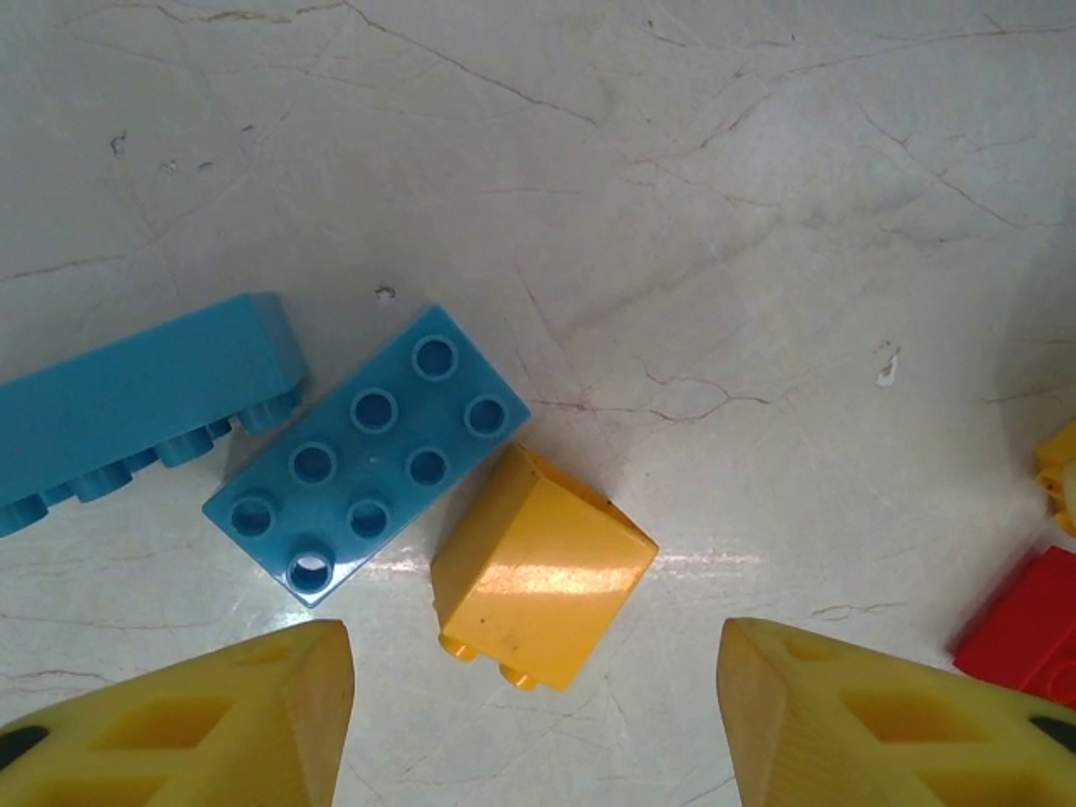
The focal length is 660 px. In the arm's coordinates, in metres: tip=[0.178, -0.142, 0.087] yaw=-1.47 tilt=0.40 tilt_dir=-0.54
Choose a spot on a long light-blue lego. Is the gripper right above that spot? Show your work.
Long light-blue lego: at (135, 404)
Spot straight below the gripper: (478, 547)
Gap right in the picture ≈ -0.060 m
Gap up in the picture ≈ 0.033 m
Picture right, in the arm's axes = (cos(yaw), sin(yaw)) = (cos(-1.47), sin(-1.47)) = (0.101, -0.995)
Picture up, in the arm's axes = (-sin(yaw), cos(yaw)) = (0.995, 0.101)
Move = gap right × picture right + gap up × picture up = -0.060 × (0.101, -0.995) + 0.033 × (0.995, 0.101) = (0.027, 0.063) m
New position = tip + move = (0.178, -0.142) + (0.027, 0.063) = (0.205, -0.079) m
Distance to move = √(0.027² + 0.063²) = 0.069 m
Lined up (within 0.02 m)? 0.069 ≥ 0.02, so no
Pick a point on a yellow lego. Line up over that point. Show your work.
Yellow lego: at (542, 572)
Spot straight below the gripper: (478, 547)
Gap right in the picture ≈ 0.013 m
Gap up in the picture ≈ -0.004 m
Picture right, in the arm's axes = (cos(yaw), sin(yaw)) = (cos(-1.47), sin(-1.47)) = (0.101, -0.995)
Picture up, in the arm's axes = (-sin(yaw), cos(yaw)) = (0.995, 0.101)
Move = gap right × picture right + gap up × picture up = 0.013 × (0.101, -0.995) + (-0.004) × (0.995, 0.101) = (-0.003, -0.013) m
New position = tip + move = (0.178, -0.142) + (-0.003, -0.013) = (0.175, -0.155) m
Distance to move = √((-0.003)² + (-0.013)²) = 0.013 m
Lined up before the move (within 0.02 m)? 0.013 < 0.02, so yes
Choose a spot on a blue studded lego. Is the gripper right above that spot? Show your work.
Blue studded lego: at (370, 453)
Spot straight below the gripper: (478, 547)
Gap right in the picture ≈ -0.020 m
Gap up in the picture ≈ 0.020 m
Picture right, in the arm's axes = (cos(yaw), sin(yaw)) = (cos(-1.47), sin(-1.47)) = (0.101, -0.995)
Picture up, in the arm's axes = (-sin(yaw), cos(yaw)) = (0.995, 0.101)
Move = gap right × picture right + gap up × picture up = -0.020 × (0.101, -0.995) + 0.020 × (0.995, 0.101) = (0.018, 0.022) m
New position = tip + move = (0.178, -0.142) + (0.018, 0.022) = (0.196, -0.120) m
Distance to move = √(0.018² + 0.022²) = 0.028 m
Lined up (within 0.02 m)? 0.028 ≥ 0.02, so no
